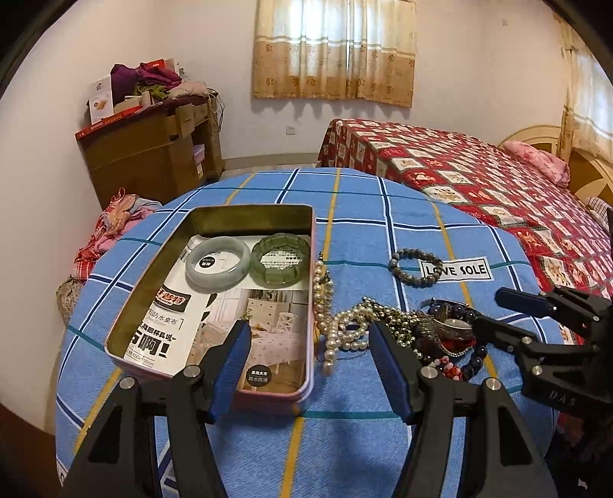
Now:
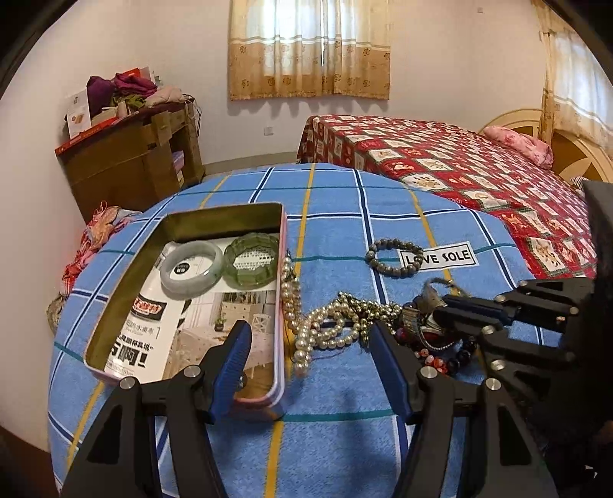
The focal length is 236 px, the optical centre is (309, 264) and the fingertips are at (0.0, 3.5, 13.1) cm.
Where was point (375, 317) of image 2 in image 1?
[397, 323]
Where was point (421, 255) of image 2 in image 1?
[440, 266]
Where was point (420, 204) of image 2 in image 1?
[441, 217]
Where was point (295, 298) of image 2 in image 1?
[326, 300]
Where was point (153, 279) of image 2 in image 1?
[178, 270]
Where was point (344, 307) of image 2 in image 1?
[368, 312]
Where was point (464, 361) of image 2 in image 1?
[477, 366]
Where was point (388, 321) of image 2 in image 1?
[408, 327]
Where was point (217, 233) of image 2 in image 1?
[245, 230]
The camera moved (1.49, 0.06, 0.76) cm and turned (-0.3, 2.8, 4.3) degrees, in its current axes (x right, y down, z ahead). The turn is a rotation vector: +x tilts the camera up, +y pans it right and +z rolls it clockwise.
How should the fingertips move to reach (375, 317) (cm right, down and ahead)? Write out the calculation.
In image 1: (397, 323)
Lens distortion: too large to triangulate
Depth: about 17.3 cm
Right of the camera: about 5.1 cm
Down from the camera: about 4.1 cm
Offset = (right, down, depth) - fingertips = (5.1, 4.1, 17.3) - (0.0, 3.5, 13.1) = (5.1, 0.6, 4.2) cm
Between the fingers? no
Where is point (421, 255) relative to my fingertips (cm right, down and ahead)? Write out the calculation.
In image 1: (440, 266)
Lens distortion: too large to triangulate
Depth: about 23.6 cm
Right of the camera: about 12.2 cm
Down from the camera: about -1.0 cm
Offset = (right, down, depth) - fingertips = (12.2, -1.0, 23.6) - (0.0, 3.5, 13.1) = (12.2, -4.5, 10.5) cm
Between the fingers? no
